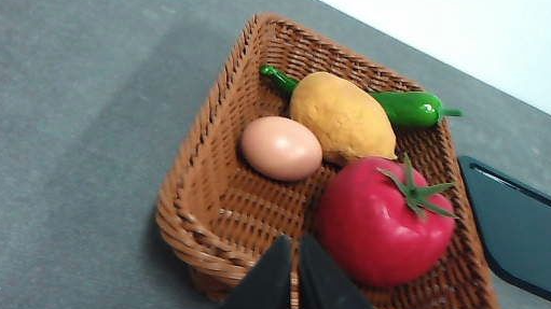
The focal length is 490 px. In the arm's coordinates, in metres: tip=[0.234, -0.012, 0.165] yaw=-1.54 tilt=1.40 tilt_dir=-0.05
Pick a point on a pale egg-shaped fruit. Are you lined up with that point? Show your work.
Pale egg-shaped fruit: pixel (279, 149)
Where the gripper would land if lowered vertically: below the image
Gap right in the image: about 0.029 m
Gap up in the image: about 0.184 m
Image right, in the arm's axes = (cos(yaw), sin(yaw)) = (cos(-1.54), sin(-1.54)) = (0.031, -1.000)
Image up, in the arm's axes = (-sin(yaw), cos(yaw)) = (1.000, 0.031)
Move = gap right * image right + gap up * image up = 0.029 * (0.031, -1.000) + 0.184 * (1.000, 0.031) = (0.185, -0.023) m
Target = tip + move = (0.234, -0.012) + (0.185, -0.023) = (0.419, -0.035) m
Distance to move = sqrt(0.185^2 + (-0.023)^2) = 0.186 m
Lined up (within 0.02 m)? 0.186 >= 0.02, so no
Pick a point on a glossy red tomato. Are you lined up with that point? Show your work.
Glossy red tomato: pixel (384, 220)
Where the gripper would land if lowered vertically: below the image
Gap right in the image: about 0.085 m
Gap up in the image: about 0.118 m
Image right, in the arm's axes = (cos(yaw), sin(yaw)) = (cos(-1.54), sin(-1.54)) = (0.031, -1.000)
Image up, in the arm's axes = (-sin(yaw), cos(yaw)) = (1.000, 0.031)
Move = gap right * image right + gap up * image up = 0.085 * (0.031, -1.000) + 0.118 * (1.000, 0.031) = (0.121, -0.081) m
Target = tip + move = (0.234, -0.012) + (0.121, -0.081) = (0.355, -0.093) m
Distance to move = sqrt(0.121^2 + (-0.081)^2) = 0.146 m
Lined up (within 0.02 m)? 0.146 >= 0.02, so no
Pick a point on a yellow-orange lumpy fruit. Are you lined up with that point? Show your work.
Yellow-orange lumpy fruit: pixel (343, 115)
Where the gripper would land if lowered vertically: below the image
Gap right in the image: about 0.069 m
Gap up in the image: about 0.225 m
Image right, in the arm's axes = (cos(yaw), sin(yaw)) = (cos(-1.54), sin(-1.54)) = (0.031, -1.000)
Image up, in the arm's axes = (-sin(yaw), cos(yaw)) = (1.000, 0.031)
Move = gap right * image right + gap up * image up = 0.069 * (0.031, -1.000) + 0.225 * (1.000, 0.031) = (0.227, -0.062) m
Target = tip + move = (0.234, -0.012) + (0.227, -0.062) = (0.461, -0.074) m
Distance to move = sqrt(0.227^2 + (-0.062)^2) = 0.235 m
Lined up (within 0.02 m)? 0.235 >= 0.02, so no
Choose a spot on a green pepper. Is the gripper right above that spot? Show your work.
Green pepper: pixel (405, 104)
Where the gripper would land if lowered vertically: below the image
Gap right in the image: about 0.132 m
Gap up in the image: about 0.281 m
Image right, in the arm's axes = (cos(yaw), sin(yaw)) = (cos(-1.54), sin(-1.54)) = (0.031, -1.000)
Image up, in the arm's axes = (-sin(yaw), cos(yaw)) = (1.000, 0.031)
Move = gap right * image right + gap up * image up = 0.132 * (0.031, -1.000) + 0.281 * (1.000, 0.031) = (0.285, -0.123) m
Target = tip + move = (0.234, -0.012) + (0.285, -0.123) = (0.519, -0.135) m
Distance to move = sqrt(0.285^2 + (-0.123)^2) = 0.310 m
Lined up (within 0.02 m)? 0.310 >= 0.02, so no
